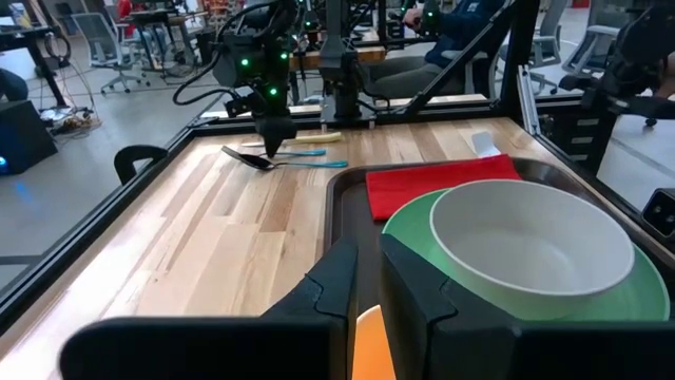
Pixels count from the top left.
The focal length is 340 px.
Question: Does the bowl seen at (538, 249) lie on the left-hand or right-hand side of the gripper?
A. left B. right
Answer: B

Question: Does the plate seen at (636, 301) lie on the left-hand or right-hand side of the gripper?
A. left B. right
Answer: B

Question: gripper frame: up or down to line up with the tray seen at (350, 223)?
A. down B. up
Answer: A

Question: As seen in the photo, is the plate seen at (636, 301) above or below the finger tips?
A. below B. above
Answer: A

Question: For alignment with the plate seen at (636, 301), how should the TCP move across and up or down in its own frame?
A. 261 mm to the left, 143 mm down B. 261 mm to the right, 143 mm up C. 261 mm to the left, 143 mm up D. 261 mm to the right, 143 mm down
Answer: D

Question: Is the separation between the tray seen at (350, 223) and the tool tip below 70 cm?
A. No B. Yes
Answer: B

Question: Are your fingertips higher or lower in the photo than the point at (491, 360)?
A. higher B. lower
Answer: A

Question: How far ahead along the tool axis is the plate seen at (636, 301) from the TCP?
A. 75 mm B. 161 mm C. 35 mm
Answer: B

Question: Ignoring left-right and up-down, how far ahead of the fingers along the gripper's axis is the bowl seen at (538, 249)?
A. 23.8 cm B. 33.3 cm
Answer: A

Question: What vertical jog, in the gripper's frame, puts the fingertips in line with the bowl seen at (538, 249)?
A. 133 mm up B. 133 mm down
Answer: B

